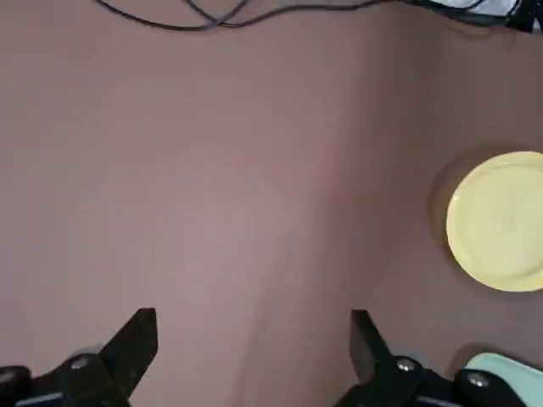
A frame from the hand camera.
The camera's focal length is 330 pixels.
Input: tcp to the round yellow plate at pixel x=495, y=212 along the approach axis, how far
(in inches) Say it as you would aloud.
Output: twelve inches
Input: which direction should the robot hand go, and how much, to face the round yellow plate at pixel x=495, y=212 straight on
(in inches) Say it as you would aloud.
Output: right twelve inches, then up zero inches
